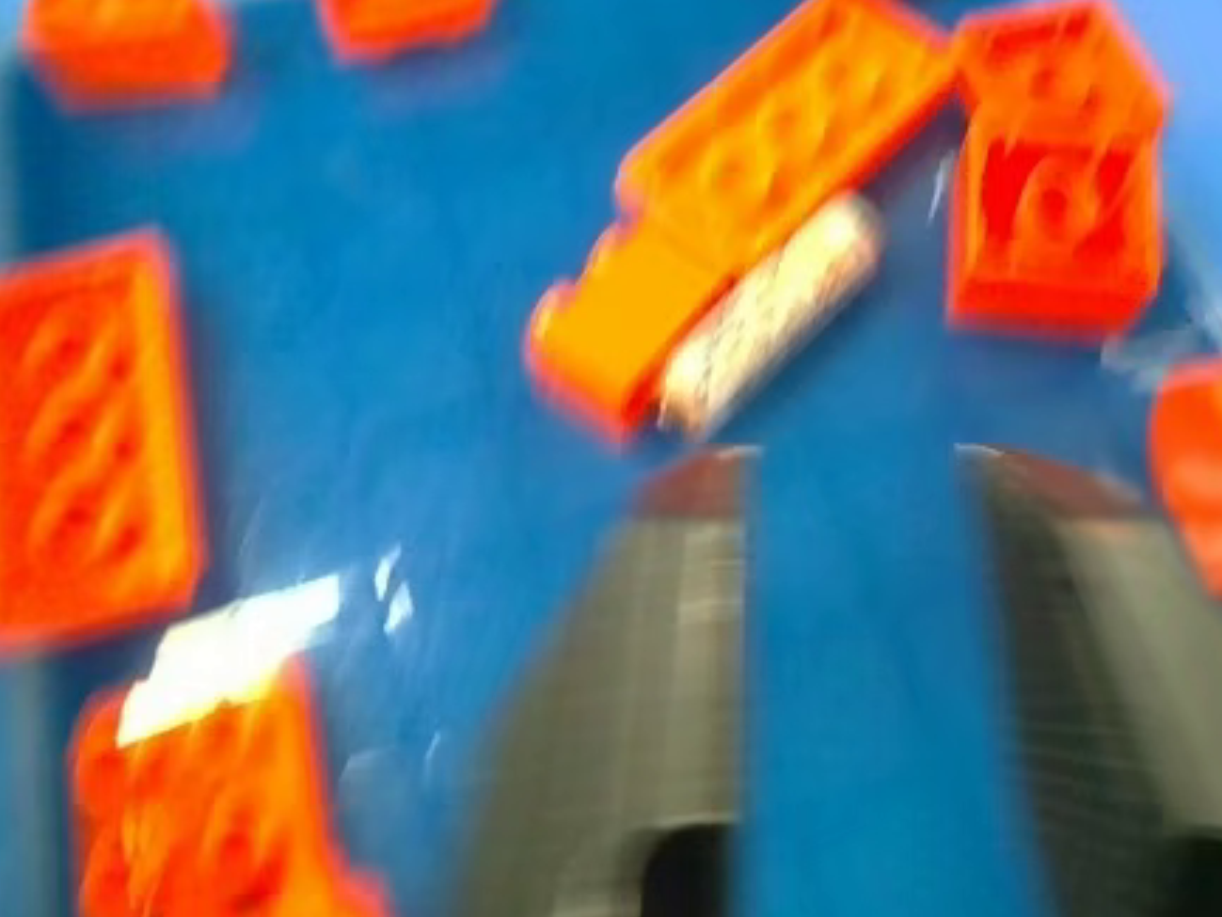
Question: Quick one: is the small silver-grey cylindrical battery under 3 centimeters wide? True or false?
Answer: True.

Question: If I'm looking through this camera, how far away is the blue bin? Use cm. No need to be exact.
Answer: Around 20 centimeters.

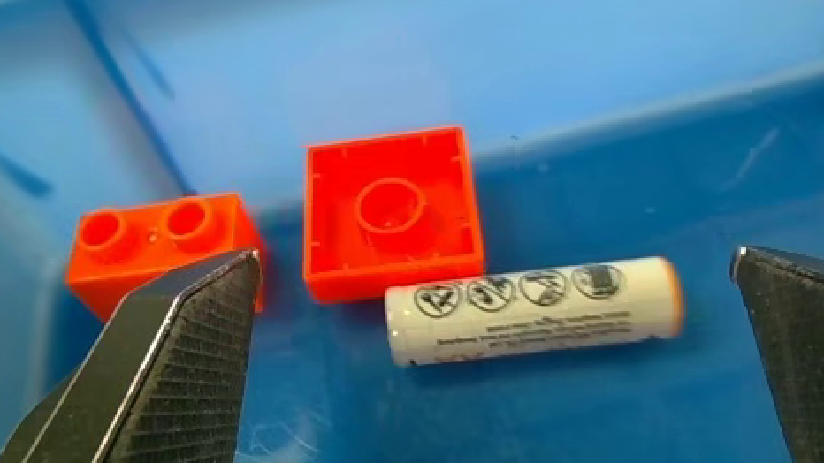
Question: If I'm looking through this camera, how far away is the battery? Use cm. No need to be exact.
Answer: Around 12 centimeters.

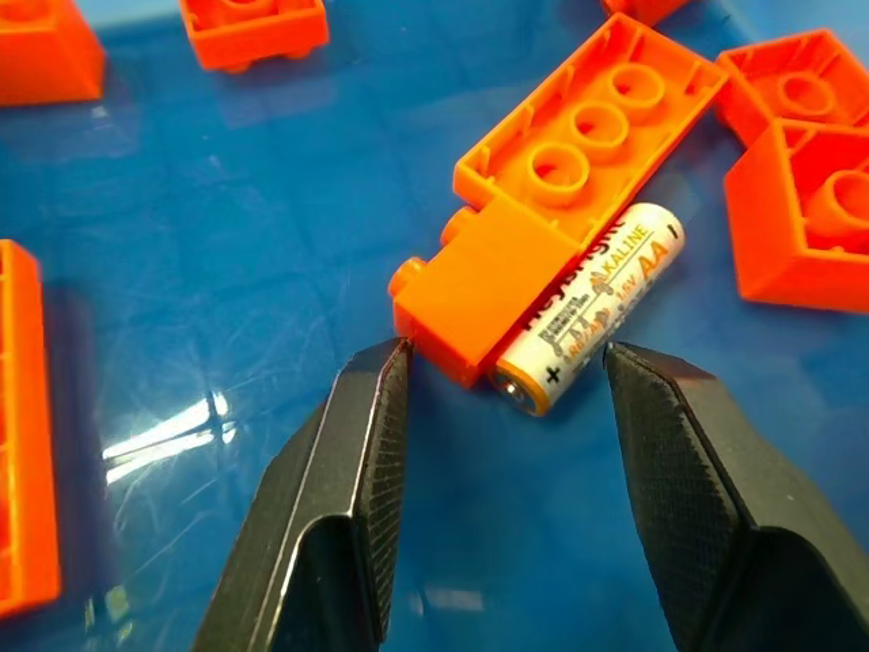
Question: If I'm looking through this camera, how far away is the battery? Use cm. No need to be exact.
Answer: Around 10 centimeters.

